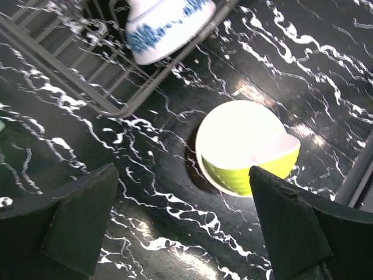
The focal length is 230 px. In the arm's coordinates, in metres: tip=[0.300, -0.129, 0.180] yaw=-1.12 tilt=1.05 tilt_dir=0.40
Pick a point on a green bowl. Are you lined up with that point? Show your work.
Green bowl: pixel (239, 140)
Going straight down, the gripper lands at: (174, 178)
Error right in the image: about 0.078 m
Error up in the image: about 0.047 m
Image right, in the arm's axes = (cos(yaw), sin(yaw)) = (cos(-1.12), sin(-1.12)) = (0.436, -0.900)
Image up, in the arm's axes = (-sin(yaw), cos(yaw)) = (0.900, 0.436)
Move = error right * image right + error up * image up = 0.078 * (0.436, -0.900) + 0.047 * (0.900, 0.436) = (0.076, -0.050) m
New position = tip + move = (0.300, -0.129) + (0.076, -0.050) = (0.376, -0.179) m
Distance to move = sqrt(0.076^2 + (-0.050)^2) = 0.091 m
Lined up (within 0.02 m)? 0.091 >= 0.02, so no
